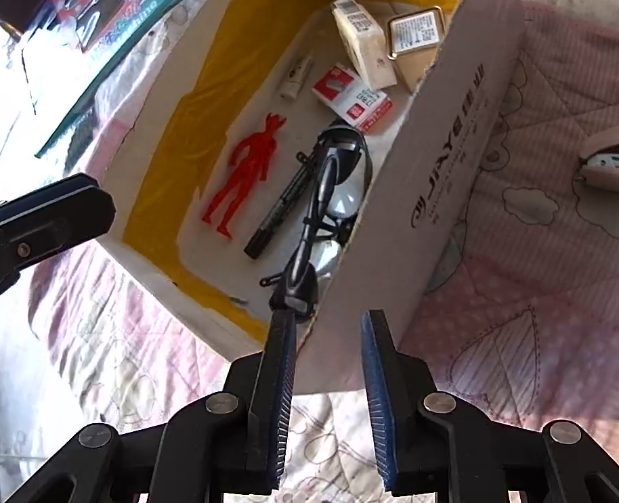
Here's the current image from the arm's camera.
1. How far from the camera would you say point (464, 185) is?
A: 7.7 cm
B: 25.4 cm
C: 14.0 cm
B
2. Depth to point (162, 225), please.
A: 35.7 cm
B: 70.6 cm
A
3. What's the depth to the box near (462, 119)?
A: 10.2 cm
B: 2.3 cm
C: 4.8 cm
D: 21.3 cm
D
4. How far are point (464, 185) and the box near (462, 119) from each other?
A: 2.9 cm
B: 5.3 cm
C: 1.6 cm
B
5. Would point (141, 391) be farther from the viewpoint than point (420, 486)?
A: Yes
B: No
A
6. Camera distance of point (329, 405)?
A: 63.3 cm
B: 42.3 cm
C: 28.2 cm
C
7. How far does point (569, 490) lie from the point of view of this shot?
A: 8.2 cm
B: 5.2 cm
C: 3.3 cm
B
